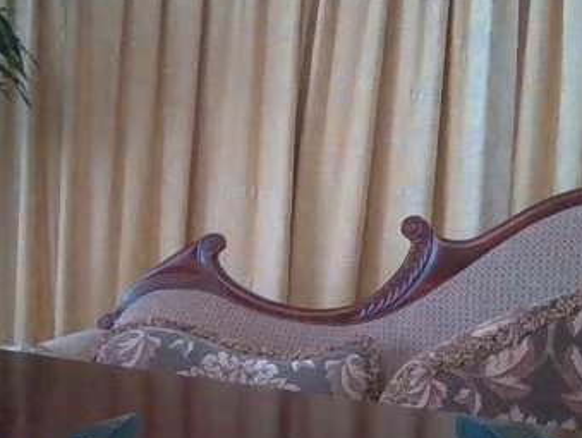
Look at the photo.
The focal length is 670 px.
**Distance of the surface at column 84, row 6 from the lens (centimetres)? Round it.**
Roughly 260 cm.

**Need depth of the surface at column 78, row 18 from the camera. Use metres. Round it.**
Roughly 2.61 m.

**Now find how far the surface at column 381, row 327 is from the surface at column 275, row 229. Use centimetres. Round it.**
Roughly 74 cm.

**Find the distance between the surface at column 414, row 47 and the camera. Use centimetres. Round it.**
Roughly 227 cm.

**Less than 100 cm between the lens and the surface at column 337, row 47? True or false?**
False.

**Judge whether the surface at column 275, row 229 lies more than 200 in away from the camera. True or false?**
False.

